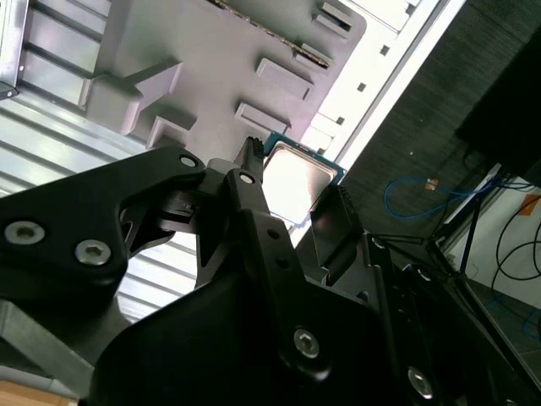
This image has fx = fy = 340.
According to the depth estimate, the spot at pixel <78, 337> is 61 millimeters from the camera.
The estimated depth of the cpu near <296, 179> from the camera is 146 millimeters.
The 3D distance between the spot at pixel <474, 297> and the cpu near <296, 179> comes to 1179 millimeters.
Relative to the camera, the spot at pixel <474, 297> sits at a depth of 1073 millimeters.
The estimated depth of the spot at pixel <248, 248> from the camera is 83 millimeters.
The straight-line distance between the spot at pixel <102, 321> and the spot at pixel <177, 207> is 46 millimeters.
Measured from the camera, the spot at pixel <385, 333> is 78 millimeters away.
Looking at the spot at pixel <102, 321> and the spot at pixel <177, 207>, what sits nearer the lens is the spot at pixel <102, 321>.
